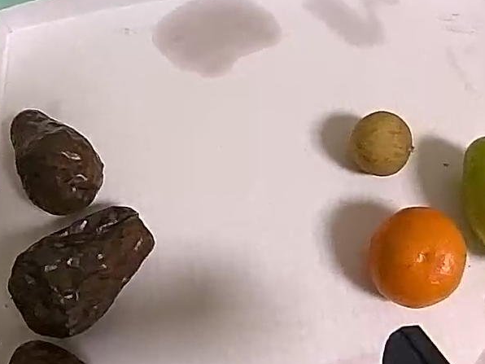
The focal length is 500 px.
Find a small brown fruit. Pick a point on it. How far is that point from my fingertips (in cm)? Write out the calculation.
Where the fingertips would meet: pixel (186, 327), depth ≈ 12.9 cm
Small brown fruit: pixel (382, 142), depth ≈ 17.5 cm
Forward = object depth - fingertip depth = 17.5 - 12.9 = 4.6 cm
Right of the fingertips ≈ 7.3 cm
Down from the fingertips ≈ -5.4 cm
Straight-line distance = sqrt(forward^2 + right^2 + down^2) = sqrt(4.6^2 + 7.3^2 + (-5.4)^2) = 10.2 cm
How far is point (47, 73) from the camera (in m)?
0.232
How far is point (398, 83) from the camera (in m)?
0.210
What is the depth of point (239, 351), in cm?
17.3
